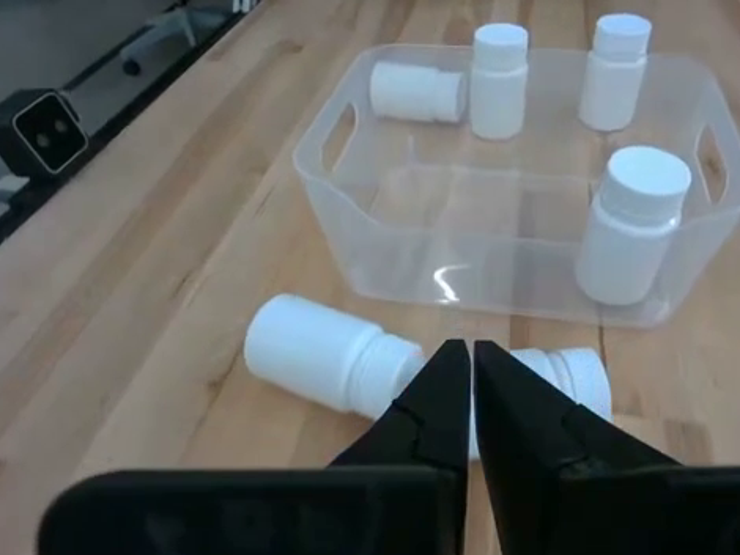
<question>Is the width of the bottle at column 635, row 209 above 3 inches?
a. No
b. Yes</question>
<answer>a. No</answer>
<question>If I drew a straight line from the white cap at column 499, row 38 to the bottle at column 635, row 209, how long would it be?
a. 15.0 inches
b. 7.0 inches</question>
<answer>b. 7.0 inches</answer>
<question>Estimate the physical length of the bottle at column 635, row 209 from the picture.
a. 3.0 inches
b. 5.6 inches
c. 1.6 inches
d. 0.9 inches</question>
<answer>a. 3.0 inches</answer>
